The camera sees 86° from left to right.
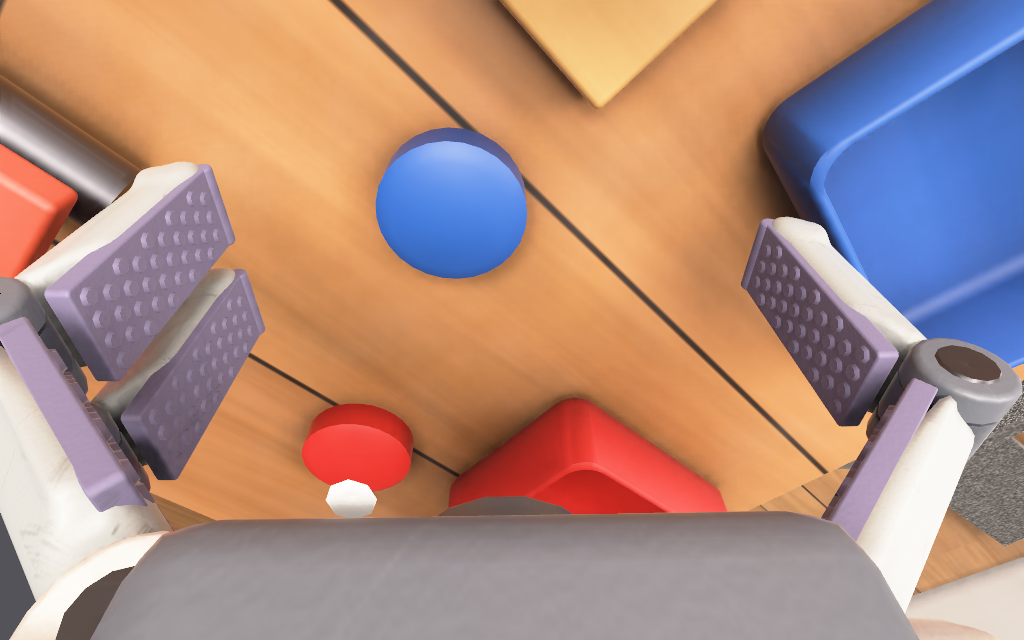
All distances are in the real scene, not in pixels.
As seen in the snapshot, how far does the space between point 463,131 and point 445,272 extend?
4.2 centimetres

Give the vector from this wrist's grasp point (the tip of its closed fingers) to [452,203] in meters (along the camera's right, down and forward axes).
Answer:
(-0.014, -0.017, 0.024)

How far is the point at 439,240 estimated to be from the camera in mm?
163

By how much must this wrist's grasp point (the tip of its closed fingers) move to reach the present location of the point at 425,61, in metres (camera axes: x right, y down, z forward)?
(-0.020, -0.052, 0.015)

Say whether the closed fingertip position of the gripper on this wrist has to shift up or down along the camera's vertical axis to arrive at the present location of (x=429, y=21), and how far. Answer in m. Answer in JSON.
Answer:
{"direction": "up", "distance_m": 0.060}

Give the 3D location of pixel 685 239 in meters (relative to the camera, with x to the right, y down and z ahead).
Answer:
(0.057, -0.026, 0.181)

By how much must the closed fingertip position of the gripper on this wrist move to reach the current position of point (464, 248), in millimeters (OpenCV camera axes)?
(-11, -5, 33)

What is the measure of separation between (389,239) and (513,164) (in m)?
0.043

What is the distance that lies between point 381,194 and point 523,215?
0.134ft

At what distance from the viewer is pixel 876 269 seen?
0.186m

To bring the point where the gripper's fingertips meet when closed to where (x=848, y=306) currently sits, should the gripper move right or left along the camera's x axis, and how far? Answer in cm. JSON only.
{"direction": "right", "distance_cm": 6.4}

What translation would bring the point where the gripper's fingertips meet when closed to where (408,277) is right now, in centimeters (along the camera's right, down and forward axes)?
(-3.2, 0.2, 5.6)

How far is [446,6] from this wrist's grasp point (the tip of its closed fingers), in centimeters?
6.4

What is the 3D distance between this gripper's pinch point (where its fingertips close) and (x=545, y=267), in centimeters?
5.6

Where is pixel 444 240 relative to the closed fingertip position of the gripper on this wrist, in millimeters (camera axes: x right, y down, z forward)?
(-17, -7, 32)

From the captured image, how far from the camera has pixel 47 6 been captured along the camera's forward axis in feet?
0.450

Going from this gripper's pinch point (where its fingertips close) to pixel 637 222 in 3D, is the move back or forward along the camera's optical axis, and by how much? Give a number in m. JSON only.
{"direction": "forward", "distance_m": 0.045}

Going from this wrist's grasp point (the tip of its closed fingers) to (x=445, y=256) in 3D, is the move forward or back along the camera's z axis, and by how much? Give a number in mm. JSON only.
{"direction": "forward", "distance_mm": 35}

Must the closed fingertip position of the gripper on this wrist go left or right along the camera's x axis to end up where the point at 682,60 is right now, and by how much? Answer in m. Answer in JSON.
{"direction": "right", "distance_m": 0.049}

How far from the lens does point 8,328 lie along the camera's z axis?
0.237 ft
